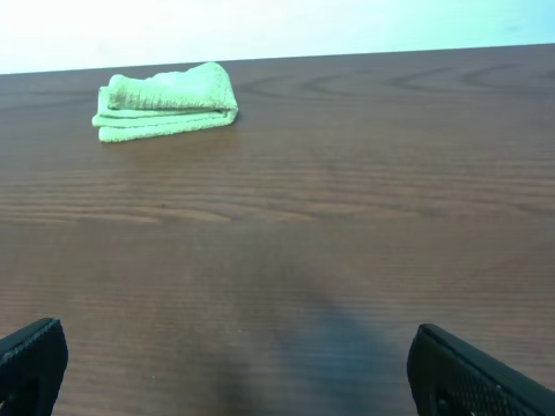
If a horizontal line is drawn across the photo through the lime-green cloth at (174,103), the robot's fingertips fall below it.
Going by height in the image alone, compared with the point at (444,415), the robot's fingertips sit higher.
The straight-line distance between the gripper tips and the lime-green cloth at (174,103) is 36 cm.
